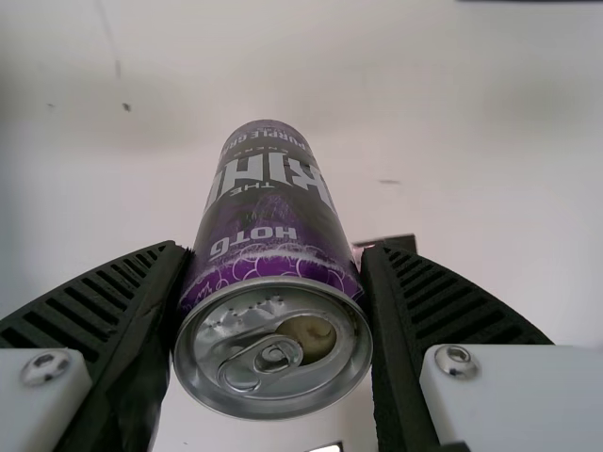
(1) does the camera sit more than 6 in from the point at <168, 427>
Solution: Yes
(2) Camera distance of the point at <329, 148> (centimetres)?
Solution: Its depth is about 36.4 cm.
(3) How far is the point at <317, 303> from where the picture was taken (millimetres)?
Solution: The depth is 98 mm.
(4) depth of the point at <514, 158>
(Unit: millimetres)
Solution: Its depth is about 421 mm.
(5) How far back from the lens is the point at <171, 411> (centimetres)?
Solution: About 31.3 cm.
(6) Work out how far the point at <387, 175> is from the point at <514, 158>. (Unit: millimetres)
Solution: Close to 165 mm.
